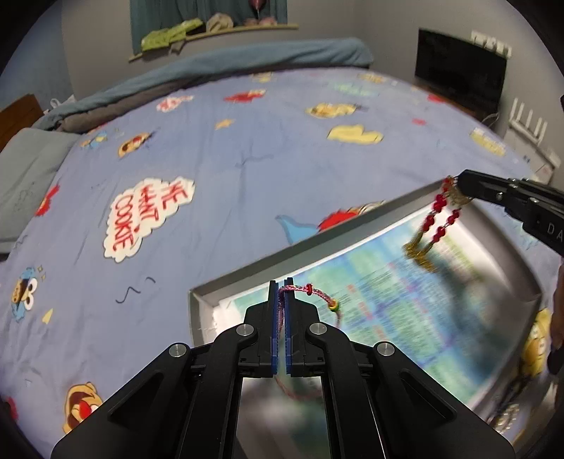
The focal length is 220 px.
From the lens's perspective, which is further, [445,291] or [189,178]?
[189,178]

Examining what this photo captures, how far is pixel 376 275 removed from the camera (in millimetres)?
177

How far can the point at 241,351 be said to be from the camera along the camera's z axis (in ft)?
0.222

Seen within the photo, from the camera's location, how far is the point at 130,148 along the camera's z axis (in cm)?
41.0

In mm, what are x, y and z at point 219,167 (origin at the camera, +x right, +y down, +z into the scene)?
(-94, -98, 306)

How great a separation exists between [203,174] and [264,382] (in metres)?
0.277

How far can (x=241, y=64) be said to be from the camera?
30.18 inches

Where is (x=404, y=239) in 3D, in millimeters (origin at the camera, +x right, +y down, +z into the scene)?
(124, 6, 195)

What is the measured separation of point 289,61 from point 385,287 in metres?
1.069

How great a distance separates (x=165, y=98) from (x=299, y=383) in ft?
3.212

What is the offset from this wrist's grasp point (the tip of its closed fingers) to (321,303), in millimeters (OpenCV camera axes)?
(32, 21, 36)

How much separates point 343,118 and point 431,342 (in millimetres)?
424

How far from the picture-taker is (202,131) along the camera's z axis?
40.8 centimetres

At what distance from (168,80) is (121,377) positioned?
3.394 ft

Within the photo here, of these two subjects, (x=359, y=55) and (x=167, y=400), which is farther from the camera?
(x=359, y=55)

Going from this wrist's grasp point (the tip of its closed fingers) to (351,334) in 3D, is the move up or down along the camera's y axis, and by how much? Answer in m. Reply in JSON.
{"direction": "down", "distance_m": 0.042}

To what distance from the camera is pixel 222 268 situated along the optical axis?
7.81 inches

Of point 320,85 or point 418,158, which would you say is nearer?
point 418,158

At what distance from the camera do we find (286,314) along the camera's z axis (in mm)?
88

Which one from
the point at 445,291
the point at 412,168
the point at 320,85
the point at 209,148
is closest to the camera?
the point at 445,291

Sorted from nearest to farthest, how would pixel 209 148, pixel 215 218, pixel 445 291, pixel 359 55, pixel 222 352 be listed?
pixel 222 352
pixel 445 291
pixel 215 218
pixel 209 148
pixel 359 55

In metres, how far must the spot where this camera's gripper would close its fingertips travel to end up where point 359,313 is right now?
0.074

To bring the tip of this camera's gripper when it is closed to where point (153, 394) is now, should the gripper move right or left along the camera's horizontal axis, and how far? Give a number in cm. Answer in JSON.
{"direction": "left", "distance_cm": 3.9}

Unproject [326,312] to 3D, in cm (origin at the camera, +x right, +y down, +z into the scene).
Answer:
(3.6, 6.2, 16.2)

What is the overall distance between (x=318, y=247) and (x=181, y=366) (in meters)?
0.144

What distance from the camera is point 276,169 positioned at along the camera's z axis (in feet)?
0.948

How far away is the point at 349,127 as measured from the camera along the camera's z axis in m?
0.365
